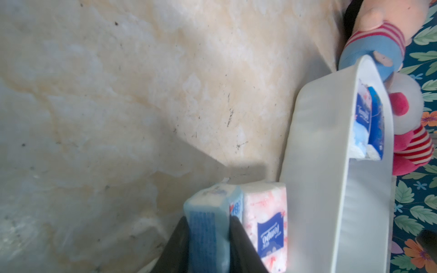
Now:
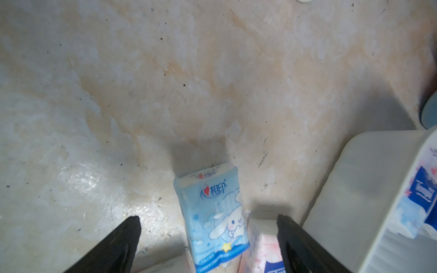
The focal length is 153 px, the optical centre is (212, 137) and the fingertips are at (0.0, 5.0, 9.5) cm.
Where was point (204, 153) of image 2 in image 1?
[161, 115]
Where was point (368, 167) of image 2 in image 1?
[322, 105]
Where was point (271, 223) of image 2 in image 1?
[252, 184]
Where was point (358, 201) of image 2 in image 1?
[322, 138]
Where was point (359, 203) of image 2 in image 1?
[323, 137]
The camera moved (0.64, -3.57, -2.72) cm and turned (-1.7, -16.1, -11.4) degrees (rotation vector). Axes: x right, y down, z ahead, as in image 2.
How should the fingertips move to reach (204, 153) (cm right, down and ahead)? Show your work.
In image 1: (161, 115)
Lens distortion: small
With the camera's turn undone = (161, 115) rotated by (1.7, 16.1, 11.4) degrees = (211, 106)
Disparity in y = 106 - 153 = -47 px
Pixels from centre = 106 - 137 = -31 px
Depth = (focal length * move down - pixels from centre * move ahead) / disparity = (153 * (-3.57) - (-31) * (-2.72)) / (-47) = (-546.21 - 84.32) / (-47) = -630.53 / (-47) = 13.4 cm
Right of the camera = (x - centre x) * depth / focal length = (204 - 212) * 13.4 / 153 = -0.7 cm
Down from the camera = (y - centre y) * depth / focal length = (153 - 137) * 13.4 / 153 = 1.4 cm
Offset = (right, down, depth) - fingertips = (-0.7, 1.4, 13.4) - (0.0, 5.0, 9.5) = (-0.7, -3.6, 3.9) cm
Between the fingers? no
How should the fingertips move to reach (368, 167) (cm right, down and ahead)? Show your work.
In image 1: (322, 105)
Lens distortion: small
With the camera's turn undone = (322, 105) rotated by (1.7, 16.1, 11.4) degrees = (414, 124)
Disparity in x = 414 - 368 = 46 px
Pixels from centre = 414 - 212 = 202 px
Depth = (focal length * move right - pixels from centre * move ahead) / disparity = (153 * 0.64 - 202 * (-2.72)) / 46 = (97.92 - (-549.44)) / 46 = 647.36 / 46 = 14.1 cm
Right of the camera: about 14.5 cm
Down from the camera: about 2.6 cm
Offset = (right, down, depth) - fingertips = (14.5, 2.6, 14.1) - (0.0, 5.0, 9.5) = (14.5, -2.4, 4.6) cm
Between the fingers? no
